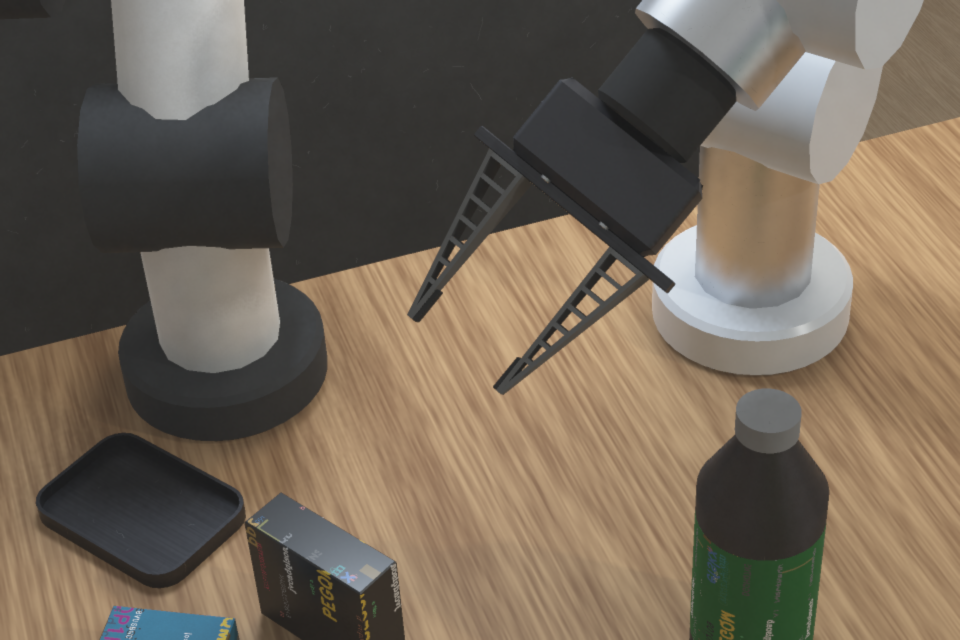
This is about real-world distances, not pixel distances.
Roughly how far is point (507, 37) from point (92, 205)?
655 mm

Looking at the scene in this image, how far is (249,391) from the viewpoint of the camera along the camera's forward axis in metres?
1.05

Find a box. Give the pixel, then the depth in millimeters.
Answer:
[321,576], 900 millimeters

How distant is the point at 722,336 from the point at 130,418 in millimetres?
361

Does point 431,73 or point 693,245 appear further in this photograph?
point 431,73

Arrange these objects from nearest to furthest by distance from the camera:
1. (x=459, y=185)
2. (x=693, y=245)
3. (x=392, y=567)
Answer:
(x=392, y=567)
(x=693, y=245)
(x=459, y=185)

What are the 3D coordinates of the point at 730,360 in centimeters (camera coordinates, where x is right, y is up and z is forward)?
(15.1, -2.4, 108.9)

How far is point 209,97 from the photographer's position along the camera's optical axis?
97.8 centimetres

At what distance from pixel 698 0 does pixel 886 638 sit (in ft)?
1.19

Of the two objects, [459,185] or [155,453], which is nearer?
[155,453]

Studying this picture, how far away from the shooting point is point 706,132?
80.4 centimetres

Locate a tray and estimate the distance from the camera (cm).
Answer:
(141, 509), 103.0 cm

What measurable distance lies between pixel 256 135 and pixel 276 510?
202 millimetres

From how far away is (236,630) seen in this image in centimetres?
93.9

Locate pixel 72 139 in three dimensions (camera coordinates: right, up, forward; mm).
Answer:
(-334, 148, 1480)

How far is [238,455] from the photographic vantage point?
106.5cm

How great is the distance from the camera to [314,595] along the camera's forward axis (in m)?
0.92

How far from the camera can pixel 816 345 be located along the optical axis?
1090mm

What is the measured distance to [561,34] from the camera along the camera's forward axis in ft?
5.18
